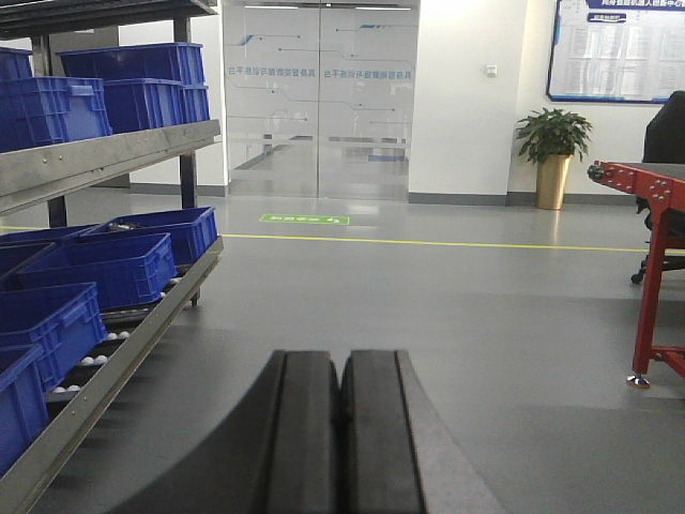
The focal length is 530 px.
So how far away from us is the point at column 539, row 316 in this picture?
2.53 m

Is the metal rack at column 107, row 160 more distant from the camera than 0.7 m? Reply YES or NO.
YES

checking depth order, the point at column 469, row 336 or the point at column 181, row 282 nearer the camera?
the point at column 181, row 282

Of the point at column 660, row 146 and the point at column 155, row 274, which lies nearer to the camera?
the point at column 155, row 274

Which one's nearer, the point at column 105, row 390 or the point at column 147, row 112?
the point at column 105, row 390

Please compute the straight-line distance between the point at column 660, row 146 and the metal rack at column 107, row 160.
2.98 m

